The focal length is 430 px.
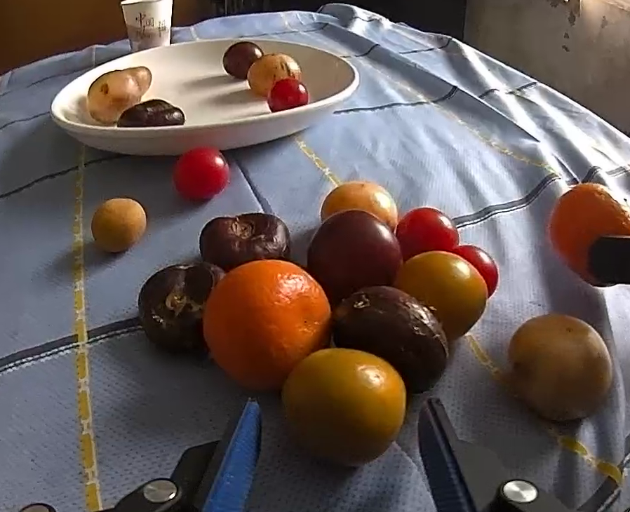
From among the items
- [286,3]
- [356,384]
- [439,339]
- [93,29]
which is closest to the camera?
[356,384]

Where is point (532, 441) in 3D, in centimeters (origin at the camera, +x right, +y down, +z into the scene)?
(7.8, 6.5, 12.9)

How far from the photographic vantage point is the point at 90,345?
0.164 m

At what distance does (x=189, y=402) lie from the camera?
14.7 cm

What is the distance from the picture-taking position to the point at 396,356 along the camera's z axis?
0.133 m

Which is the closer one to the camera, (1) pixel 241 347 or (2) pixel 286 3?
(1) pixel 241 347

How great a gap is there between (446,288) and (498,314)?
0.051 meters

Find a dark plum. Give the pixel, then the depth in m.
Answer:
[353, 256], 0.171 m

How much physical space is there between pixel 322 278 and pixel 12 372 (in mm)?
143

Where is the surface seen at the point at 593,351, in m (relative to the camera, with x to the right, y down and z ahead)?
(0.101, 0.032, 0.130)

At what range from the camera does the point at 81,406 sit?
14.1cm

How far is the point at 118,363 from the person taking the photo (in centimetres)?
15.8

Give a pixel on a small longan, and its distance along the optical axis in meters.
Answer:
(118, 224), 0.200 meters

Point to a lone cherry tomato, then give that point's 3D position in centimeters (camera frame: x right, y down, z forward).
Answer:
[201, 173], at (-6.3, -4.7, 23.2)

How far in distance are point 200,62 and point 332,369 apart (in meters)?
0.410

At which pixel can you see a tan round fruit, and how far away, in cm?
[559,365], 12.9 cm

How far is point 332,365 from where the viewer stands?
0.387ft

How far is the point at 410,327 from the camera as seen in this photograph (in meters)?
0.135

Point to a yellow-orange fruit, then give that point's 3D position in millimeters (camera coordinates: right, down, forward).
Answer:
(345, 407), at (8, 40, 111)

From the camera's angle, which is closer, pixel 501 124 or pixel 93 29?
pixel 501 124

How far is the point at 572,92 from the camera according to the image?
1.316 metres

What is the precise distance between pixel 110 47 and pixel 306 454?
2.142ft

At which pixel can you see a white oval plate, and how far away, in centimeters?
(205,137), 24.8 centimeters
